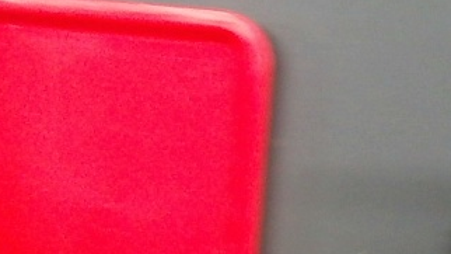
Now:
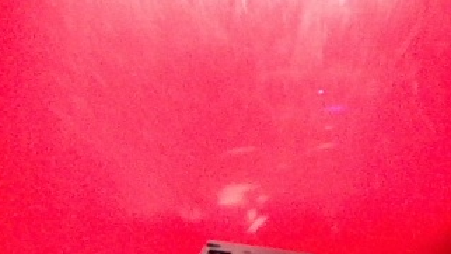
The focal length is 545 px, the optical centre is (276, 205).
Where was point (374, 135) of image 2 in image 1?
[178, 166]
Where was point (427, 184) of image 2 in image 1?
[205, 186]
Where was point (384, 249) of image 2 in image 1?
[191, 216]
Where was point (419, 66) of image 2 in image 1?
[192, 136]
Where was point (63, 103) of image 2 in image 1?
[39, 162]
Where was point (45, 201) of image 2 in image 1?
[36, 208]
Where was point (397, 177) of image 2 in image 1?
[191, 184]
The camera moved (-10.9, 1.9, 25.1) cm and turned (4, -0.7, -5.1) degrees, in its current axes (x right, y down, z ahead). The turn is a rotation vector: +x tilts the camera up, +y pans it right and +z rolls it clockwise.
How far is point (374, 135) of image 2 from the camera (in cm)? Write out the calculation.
In image 1: (178, 166)
Lens distortion: small
Without the rotation = (178, 166) rotated by (-4, 0.7, 5.1) degrees = (187, 196)
Parallax in x = 187 - 374 = -187 px
Pixels from centre = 187 - 276 = -89 px
Depth = (focal length * move right - pixels from centre * move ahead) / parallax = (545 * (-10.9) - (-89) * 25.1) / (-187) = (-5940.5 - (-2233.9)) / (-187) = -3706.6 / (-187) = 19.8 cm
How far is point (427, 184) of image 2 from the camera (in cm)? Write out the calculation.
In image 1: (205, 186)
Lens distortion: small
Without the rotation = (205, 186) rotated by (-4, 0.7, 5.1) degrees = (212, 218)
Parallax in x = 212 - 427 = -215 px
Pixels from centre = 212 - 276 = -64 px
Depth = (focal length * move right - pixels from centre * move ahead) / parallax = (545 * (-10.9) - (-64) * 25.1) / (-215) = (-5940.5 - (-1606.4)) / (-215) = -4334.1 / (-215) = 20.2 cm
